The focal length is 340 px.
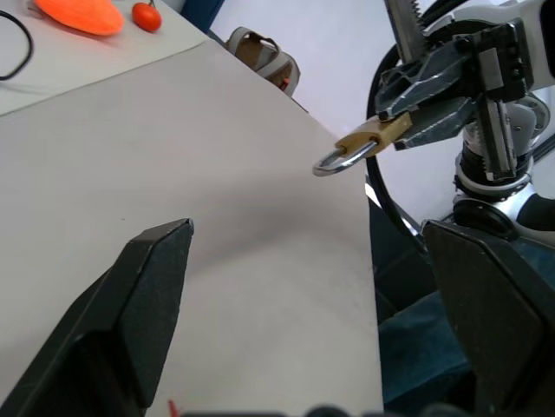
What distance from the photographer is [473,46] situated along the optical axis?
159 mm

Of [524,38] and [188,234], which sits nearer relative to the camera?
[188,234]

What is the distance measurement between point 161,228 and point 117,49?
43.5 cm

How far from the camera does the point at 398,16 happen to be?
167mm

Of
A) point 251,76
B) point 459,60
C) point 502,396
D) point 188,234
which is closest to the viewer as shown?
point 502,396

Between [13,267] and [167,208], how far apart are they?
0.121 meters

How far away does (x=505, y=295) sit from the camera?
0.219 ft

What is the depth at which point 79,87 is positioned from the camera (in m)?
0.336

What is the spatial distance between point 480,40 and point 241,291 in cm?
22.9

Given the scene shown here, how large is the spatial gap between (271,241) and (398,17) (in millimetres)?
234

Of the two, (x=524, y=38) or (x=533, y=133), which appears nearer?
(x=524, y=38)

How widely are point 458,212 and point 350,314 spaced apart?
16.5 centimetres

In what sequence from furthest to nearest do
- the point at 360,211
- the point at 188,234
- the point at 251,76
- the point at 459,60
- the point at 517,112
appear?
1. the point at 251,76
2. the point at 360,211
3. the point at 517,112
4. the point at 459,60
5. the point at 188,234

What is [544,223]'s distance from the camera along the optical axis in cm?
32.4

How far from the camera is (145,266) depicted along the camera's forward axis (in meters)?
0.070

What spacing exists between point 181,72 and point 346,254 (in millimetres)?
349

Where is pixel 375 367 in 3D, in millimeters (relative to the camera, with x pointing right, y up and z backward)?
(92, -149, -312)

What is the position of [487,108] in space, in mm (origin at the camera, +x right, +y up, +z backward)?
(105, 49, -167)

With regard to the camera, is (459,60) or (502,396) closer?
(502,396)

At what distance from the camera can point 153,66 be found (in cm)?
46.0

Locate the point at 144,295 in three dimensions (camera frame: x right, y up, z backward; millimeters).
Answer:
(-26, -18, -67)

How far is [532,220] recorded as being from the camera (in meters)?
0.332

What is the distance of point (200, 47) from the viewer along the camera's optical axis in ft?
1.999
